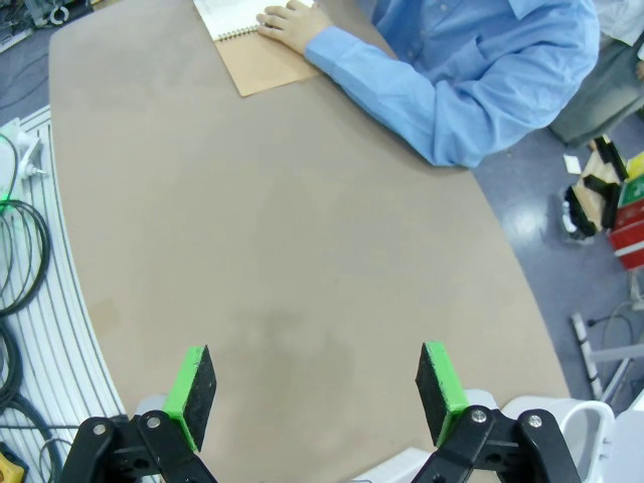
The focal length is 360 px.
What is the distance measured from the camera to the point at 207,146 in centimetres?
48.4

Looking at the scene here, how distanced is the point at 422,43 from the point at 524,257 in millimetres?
1284

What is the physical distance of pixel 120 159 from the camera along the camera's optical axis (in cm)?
46.1

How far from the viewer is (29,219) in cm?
54.1

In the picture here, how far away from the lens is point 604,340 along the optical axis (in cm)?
153.3

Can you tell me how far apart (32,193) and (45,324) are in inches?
10.46

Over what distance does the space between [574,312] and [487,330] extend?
1486mm

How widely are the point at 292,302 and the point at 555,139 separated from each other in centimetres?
208.6

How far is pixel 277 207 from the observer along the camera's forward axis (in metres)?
0.48

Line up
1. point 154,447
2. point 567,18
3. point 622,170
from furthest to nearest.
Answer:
1. point 622,170
2. point 567,18
3. point 154,447

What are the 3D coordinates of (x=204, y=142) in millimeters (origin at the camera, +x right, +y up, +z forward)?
(-165, 154, 485)

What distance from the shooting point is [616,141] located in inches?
77.27

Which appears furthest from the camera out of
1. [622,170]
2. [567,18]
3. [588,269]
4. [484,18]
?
[622,170]

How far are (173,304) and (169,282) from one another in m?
0.03

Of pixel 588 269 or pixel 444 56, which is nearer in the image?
pixel 444 56

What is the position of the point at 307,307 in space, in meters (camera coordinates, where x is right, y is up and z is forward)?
(-0.018, -0.069, 0.452)

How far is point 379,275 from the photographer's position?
1.562ft

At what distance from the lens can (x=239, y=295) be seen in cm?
44.3

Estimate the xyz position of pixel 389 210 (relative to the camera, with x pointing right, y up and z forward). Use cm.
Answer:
(9.5, 5.7, 50.1)

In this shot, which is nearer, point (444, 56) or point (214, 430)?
point (214, 430)

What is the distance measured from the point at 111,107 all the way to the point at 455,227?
56.1 cm

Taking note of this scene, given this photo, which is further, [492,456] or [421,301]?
[421,301]

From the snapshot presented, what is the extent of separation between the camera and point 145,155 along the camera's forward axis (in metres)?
0.47
